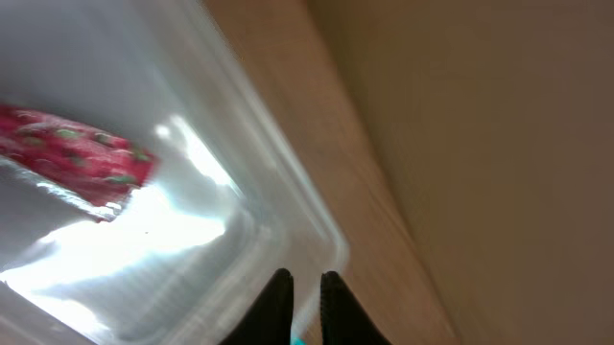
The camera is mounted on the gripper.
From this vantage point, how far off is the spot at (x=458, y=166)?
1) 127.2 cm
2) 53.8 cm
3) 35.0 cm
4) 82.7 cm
3) 35.0 cm
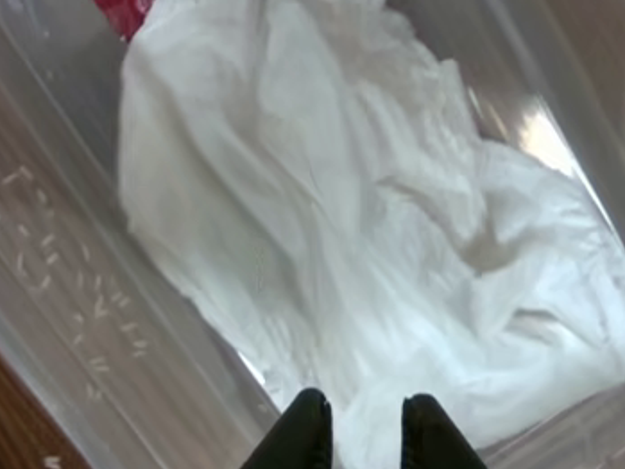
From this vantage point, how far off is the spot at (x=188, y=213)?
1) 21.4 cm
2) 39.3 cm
1) 21.4 cm
